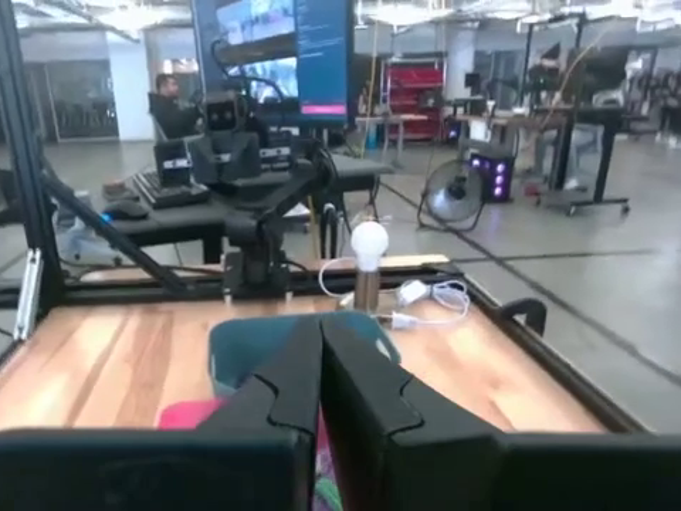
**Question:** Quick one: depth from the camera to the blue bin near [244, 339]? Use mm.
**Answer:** approx. 558 millimetres

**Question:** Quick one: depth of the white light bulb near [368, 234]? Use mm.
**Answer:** approx. 689 millimetres

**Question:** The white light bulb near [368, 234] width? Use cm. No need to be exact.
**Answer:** approx. 5 centimetres

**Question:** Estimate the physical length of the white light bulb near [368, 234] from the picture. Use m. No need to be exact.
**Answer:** approx. 0.07 metres

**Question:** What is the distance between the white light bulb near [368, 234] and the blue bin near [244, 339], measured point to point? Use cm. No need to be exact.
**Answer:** approx. 26 centimetres

